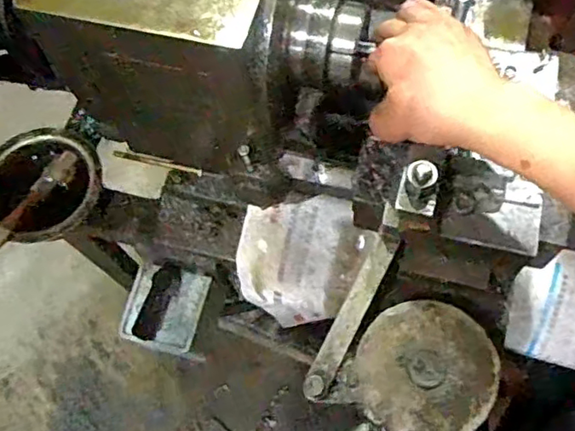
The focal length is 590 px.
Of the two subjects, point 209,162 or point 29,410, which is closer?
point 209,162

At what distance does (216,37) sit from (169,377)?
1072 millimetres

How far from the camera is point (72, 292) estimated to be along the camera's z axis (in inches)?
57.80

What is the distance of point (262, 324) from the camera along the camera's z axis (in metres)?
1.04

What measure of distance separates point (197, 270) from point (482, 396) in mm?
388

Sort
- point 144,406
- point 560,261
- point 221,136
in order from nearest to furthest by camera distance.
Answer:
point 560,261
point 221,136
point 144,406

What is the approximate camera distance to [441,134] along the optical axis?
38.1 cm

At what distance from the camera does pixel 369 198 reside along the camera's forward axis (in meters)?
0.51

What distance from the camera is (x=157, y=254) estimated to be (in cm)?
69.8

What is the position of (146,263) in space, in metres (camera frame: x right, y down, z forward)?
(-0.167, 0.057, 0.698)

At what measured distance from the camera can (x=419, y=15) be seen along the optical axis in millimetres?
413

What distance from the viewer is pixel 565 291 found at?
574mm

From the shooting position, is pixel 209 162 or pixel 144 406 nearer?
pixel 209 162

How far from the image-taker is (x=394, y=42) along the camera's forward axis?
1.285 feet

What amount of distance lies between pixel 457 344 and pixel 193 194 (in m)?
0.36

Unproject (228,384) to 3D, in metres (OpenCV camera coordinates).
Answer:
(-0.134, 0.386, 1.344)

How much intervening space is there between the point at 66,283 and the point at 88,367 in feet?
0.71

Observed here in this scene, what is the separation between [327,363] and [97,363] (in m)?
1.09

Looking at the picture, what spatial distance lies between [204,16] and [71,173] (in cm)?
34.0

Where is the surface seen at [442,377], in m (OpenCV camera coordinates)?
(0.111, 0.117, 0.420)

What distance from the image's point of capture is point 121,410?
134.2 cm

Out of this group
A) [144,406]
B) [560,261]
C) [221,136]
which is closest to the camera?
[560,261]

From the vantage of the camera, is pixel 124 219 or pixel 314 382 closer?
pixel 314 382
